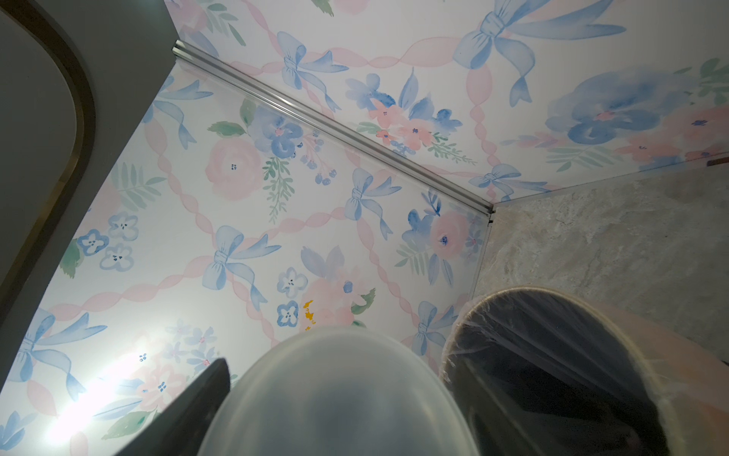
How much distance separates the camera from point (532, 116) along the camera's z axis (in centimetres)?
45.2

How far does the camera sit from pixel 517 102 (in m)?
0.439

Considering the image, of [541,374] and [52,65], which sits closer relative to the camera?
[541,374]

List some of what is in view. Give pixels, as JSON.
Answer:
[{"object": "translucent lid", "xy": [339, 398]}]

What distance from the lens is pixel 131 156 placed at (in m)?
0.576

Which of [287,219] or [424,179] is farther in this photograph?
[424,179]

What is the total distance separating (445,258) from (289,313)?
1.566 feet

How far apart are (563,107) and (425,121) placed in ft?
0.785

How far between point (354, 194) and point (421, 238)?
0.235 meters

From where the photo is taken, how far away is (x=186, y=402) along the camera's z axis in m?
0.072

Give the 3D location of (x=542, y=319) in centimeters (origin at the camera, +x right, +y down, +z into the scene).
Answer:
(22.1, 9.7, 29.0)

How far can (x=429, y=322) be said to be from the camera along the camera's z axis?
0.744m

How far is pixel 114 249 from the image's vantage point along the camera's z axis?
54.5cm

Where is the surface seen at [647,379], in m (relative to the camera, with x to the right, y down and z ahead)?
(0.200, 0.094, 0.171)

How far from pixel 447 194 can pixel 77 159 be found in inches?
86.52

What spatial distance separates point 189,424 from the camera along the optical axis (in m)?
0.069

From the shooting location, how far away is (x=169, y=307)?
567mm

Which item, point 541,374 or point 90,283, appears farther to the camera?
point 90,283
